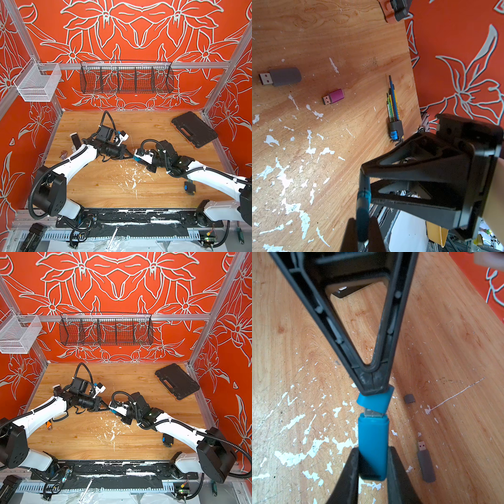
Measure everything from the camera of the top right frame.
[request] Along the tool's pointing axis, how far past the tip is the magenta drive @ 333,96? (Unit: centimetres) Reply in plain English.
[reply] Along the gripper's pointing direction, the magenta drive @ 333,96 lies ahead of the fingertips by 20.5 centimetres.
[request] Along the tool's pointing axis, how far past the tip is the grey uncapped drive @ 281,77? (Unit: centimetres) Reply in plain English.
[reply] Along the gripper's pointing direction, the grey uncapped drive @ 281,77 lies ahead of the fingertips by 14.8 centimetres.
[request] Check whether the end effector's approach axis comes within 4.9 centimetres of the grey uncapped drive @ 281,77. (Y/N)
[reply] N
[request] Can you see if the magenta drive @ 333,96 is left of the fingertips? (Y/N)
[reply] Y
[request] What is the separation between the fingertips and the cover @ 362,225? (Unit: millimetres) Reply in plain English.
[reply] From the end effector fingertips to the cover @ 362,225 it is 8 millimetres.
